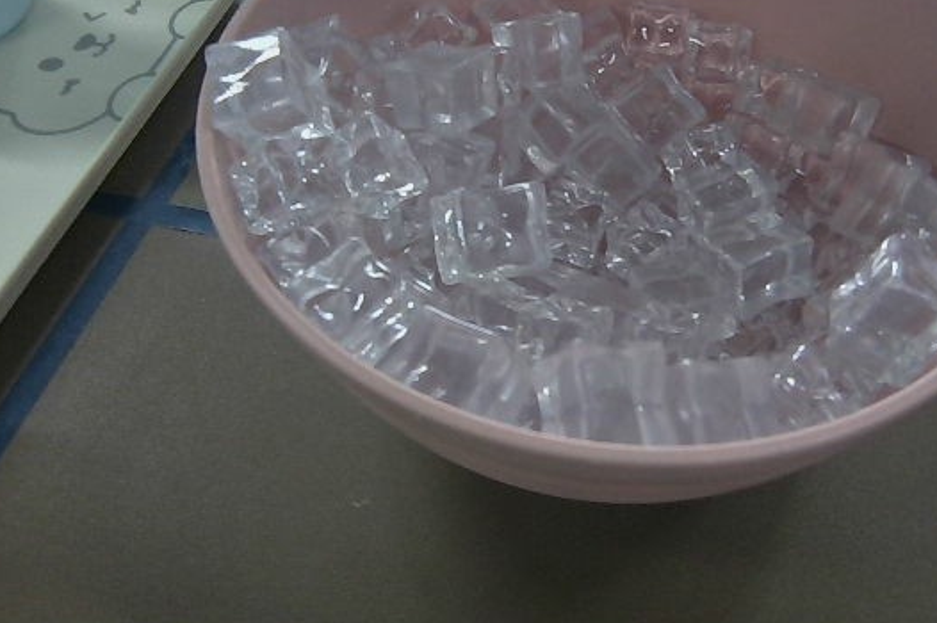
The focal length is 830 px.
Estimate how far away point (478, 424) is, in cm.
14.3
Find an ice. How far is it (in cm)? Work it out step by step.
Location: (492, 234)
Edge pixels: (435, 238), (545, 226)
Apparent span = sqrt((545 - 435)^2 + (238 - 226)^2) = 111 px
Actual span ≈ 2.8 cm
Distance from the camera = focal length * actual span / apparent span = 830 * 2.8 / 111 = 20.9 cm
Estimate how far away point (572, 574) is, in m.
0.218
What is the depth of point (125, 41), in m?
0.345
